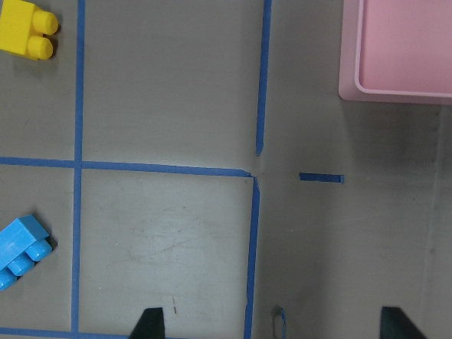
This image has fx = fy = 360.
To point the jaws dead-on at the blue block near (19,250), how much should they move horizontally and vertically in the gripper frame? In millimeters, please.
305 millimeters left; 58 millimeters down
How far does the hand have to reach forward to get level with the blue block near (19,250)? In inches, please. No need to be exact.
11 inches
